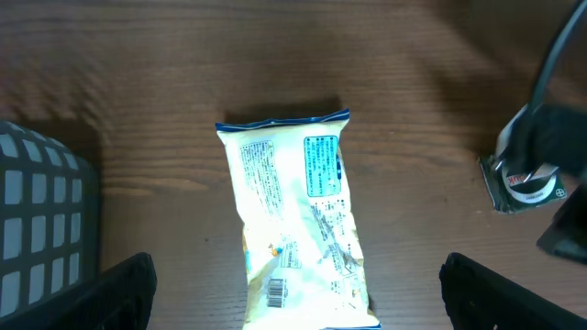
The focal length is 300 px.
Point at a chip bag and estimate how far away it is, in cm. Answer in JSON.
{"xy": [290, 184], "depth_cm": 28.4}
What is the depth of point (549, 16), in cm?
34.3
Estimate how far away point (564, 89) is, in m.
0.333
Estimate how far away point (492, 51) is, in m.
0.338
